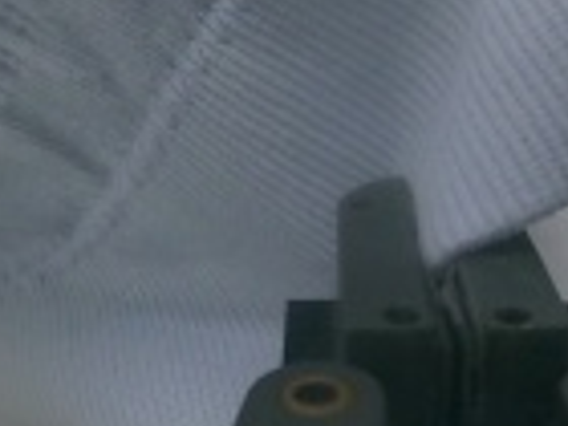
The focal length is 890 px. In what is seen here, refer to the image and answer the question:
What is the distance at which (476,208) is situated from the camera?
95mm

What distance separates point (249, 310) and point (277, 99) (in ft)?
0.123

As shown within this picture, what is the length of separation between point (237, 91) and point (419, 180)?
24 millimetres

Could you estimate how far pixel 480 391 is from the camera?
0.255 ft

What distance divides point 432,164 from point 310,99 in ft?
0.054

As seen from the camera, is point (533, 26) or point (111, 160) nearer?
point (533, 26)

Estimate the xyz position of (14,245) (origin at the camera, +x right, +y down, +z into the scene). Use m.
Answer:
(-0.040, 0.005, 0.136)

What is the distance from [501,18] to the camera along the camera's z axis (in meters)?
0.091

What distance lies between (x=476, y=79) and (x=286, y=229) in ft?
0.120

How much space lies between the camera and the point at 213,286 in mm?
130

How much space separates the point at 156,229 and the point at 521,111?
56 mm

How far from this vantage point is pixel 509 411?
78 millimetres

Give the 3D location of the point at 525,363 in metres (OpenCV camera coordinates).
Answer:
(0.021, 0.013, 0.077)

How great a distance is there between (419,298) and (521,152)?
22mm

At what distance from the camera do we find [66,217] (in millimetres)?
128

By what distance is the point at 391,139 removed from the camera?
0.107 m

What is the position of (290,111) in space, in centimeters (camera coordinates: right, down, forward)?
(0.1, -1.2, 10.6)

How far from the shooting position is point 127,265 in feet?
0.435

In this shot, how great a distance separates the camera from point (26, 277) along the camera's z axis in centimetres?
14.0
